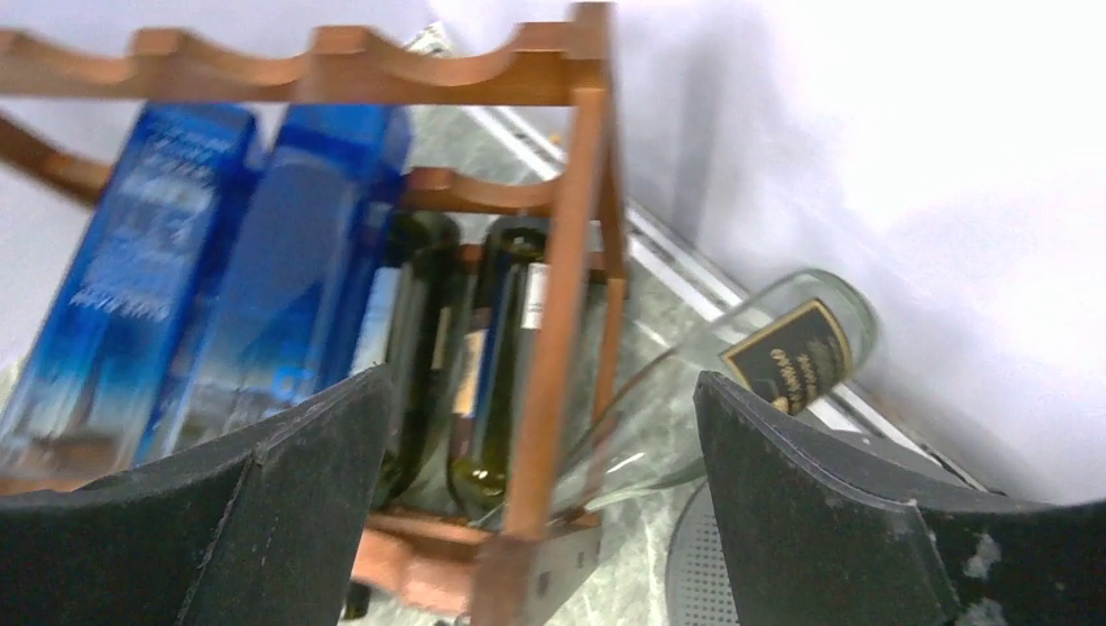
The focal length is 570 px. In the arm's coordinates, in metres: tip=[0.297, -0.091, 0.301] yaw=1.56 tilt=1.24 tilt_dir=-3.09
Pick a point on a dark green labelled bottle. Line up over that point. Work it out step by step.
Dark green labelled bottle: pixel (408, 312)
Spot straight below the gripper: (625, 473)
Gap right in the image ≈ -0.148 m
Gap up in the image ≈ 0.107 m
Image right, in the arm's axes = (cos(yaw), sin(yaw)) = (cos(1.56), sin(1.56)) = (0.011, 1.000)
Image up, in the arm's axes = (-sin(yaw), cos(yaw)) = (-1.000, 0.011)
Move = gap right × image right + gap up × image up = -0.148 × (0.011, 1.000) + 0.107 × (-1.000, 0.011) = (-0.109, -0.147) m
New position = tip + move = (0.297, -0.091) + (-0.109, -0.147) = (0.188, -0.238) m
Distance to move = √((-0.109)² + (-0.147)²) = 0.183 m
Lined up before moving (within 0.02 m)? 0.183 ≥ 0.02, so no
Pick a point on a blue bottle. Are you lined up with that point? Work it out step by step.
Blue bottle: pixel (78, 410)
Spot straight below the gripper: (625, 473)
Gap right in the image ≈ -0.260 m
Gap up in the image ≈ 0.016 m
Image right, in the arm's axes = (cos(yaw), sin(yaw)) = (cos(1.56), sin(1.56)) = (0.011, 1.000)
Image up, in the arm's axes = (-sin(yaw), cos(yaw)) = (-1.000, 0.011)
Move = gap right × image right + gap up × image up = -0.260 × (0.011, 1.000) + 0.016 × (-1.000, 0.011) = (-0.019, -0.260) m
New position = tip + move = (0.297, -0.091) + (-0.019, -0.260) = (0.278, -0.351) m
Distance to move = √((-0.019)² + (-0.260)²) = 0.261 m
Lined up (within 0.02 m)? 0.261 ≥ 0.02, so no
